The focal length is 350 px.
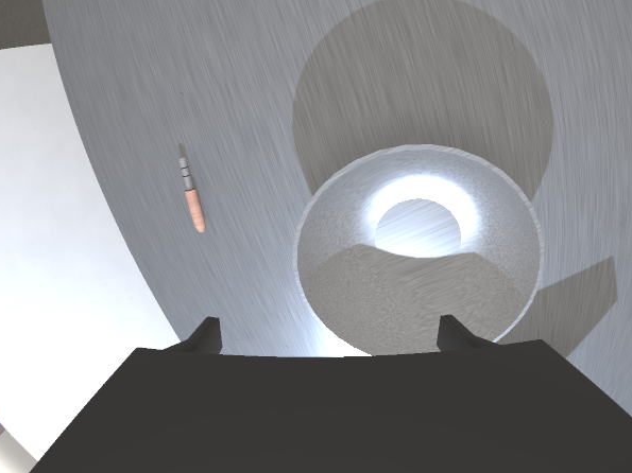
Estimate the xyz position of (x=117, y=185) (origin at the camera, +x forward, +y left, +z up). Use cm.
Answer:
(31.6, 20.6, 5.4)

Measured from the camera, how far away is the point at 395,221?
0.844ft

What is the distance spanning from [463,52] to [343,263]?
18.0 centimetres

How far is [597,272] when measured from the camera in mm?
231

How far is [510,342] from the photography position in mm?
283

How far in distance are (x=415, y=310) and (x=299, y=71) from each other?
208mm

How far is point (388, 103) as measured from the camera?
224mm

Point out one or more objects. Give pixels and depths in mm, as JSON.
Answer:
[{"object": "plug", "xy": [192, 197], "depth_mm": 287}, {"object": "bowl", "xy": [417, 249], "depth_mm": 263}]

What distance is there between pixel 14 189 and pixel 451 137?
56.1 centimetres

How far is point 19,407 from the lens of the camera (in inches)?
12.31

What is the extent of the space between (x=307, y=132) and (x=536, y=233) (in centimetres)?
17.3

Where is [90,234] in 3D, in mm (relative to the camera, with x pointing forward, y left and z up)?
(504, 383, 3)

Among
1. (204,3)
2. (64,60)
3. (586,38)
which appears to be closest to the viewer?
(586,38)

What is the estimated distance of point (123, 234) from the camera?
34.5 cm

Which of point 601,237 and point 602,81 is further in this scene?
point 601,237

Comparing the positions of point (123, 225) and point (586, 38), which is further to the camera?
point (123, 225)

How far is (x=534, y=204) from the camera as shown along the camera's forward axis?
225 mm

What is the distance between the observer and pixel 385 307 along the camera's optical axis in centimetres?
27.8
